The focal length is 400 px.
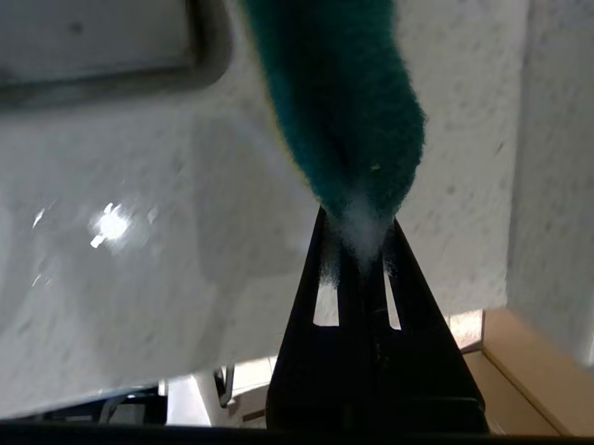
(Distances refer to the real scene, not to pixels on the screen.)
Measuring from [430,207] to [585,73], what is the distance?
63mm

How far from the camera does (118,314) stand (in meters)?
0.130

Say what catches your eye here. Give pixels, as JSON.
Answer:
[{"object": "sponge", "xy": [346, 104]}]

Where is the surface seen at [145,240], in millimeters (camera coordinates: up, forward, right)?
(-6, 126, -48)

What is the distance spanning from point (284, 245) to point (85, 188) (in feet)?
0.209

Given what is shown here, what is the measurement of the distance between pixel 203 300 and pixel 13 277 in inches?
2.22

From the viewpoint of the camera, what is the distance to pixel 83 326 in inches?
5.09

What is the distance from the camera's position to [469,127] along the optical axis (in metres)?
0.136

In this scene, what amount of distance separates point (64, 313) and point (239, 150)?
0.076m

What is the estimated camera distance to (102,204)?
12.2 centimetres

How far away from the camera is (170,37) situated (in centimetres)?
12.9

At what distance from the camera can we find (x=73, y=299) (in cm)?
12.6

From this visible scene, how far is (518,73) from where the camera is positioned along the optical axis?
0.437 ft

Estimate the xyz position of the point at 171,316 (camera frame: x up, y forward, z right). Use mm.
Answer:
(-32, 134, -42)

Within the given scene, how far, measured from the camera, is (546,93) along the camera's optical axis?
12.8 cm
